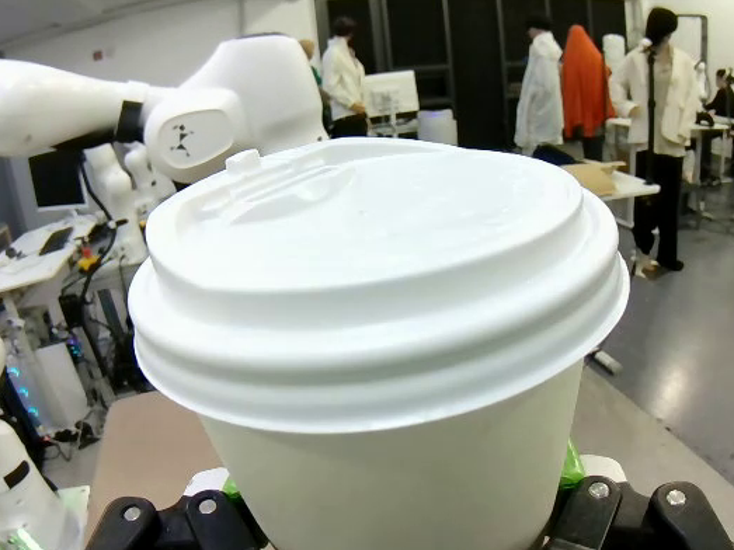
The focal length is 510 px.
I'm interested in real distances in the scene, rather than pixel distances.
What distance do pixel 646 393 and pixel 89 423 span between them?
103.96 inches

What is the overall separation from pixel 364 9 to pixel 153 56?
264.4cm

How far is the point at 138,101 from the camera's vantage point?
480 mm

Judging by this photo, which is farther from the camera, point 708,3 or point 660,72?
point 708,3

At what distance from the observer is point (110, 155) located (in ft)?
6.30

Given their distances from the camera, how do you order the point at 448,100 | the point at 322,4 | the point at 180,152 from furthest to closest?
the point at 448,100, the point at 322,4, the point at 180,152

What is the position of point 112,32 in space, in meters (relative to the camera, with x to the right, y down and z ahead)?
(-3.069, -2.912, 5.152)

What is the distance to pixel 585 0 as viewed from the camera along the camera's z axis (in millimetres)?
6260

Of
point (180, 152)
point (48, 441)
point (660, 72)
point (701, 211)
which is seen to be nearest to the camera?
point (180, 152)

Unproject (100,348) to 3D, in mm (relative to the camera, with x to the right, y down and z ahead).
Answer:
(-1235, 332, 2133)

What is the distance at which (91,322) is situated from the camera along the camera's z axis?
2.11 meters

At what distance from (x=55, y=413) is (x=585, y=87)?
4.38 m

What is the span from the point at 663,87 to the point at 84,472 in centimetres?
359.7

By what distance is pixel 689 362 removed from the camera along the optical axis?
2.18 metres

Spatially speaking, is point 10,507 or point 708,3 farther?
point 708,3

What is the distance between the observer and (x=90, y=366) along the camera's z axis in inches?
83.33

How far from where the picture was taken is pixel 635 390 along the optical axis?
2.07m

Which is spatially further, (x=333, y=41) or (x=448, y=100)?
(x=448, y=100)

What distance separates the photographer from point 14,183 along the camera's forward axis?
4685 mm

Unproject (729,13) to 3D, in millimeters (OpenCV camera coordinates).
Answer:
(4579, -3413, 4740)

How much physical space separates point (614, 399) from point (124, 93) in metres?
2.17

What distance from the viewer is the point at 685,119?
8.197 feet

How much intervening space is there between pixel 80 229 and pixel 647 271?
3475mm
